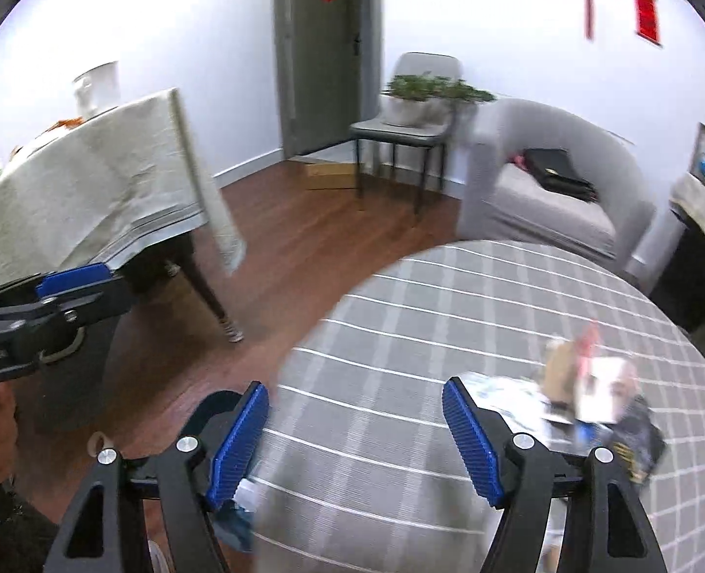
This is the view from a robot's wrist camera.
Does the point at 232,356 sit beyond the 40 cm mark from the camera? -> Yes
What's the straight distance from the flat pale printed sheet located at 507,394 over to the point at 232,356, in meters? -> The distance is about 0.846 m.
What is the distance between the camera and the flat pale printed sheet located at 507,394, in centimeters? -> Somewhere near 14.1 cm.
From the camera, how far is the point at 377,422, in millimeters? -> Depth: 172 mm.
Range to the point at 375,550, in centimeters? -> Depth: 11.1 cm.
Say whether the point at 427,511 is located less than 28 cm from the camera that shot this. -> Yes
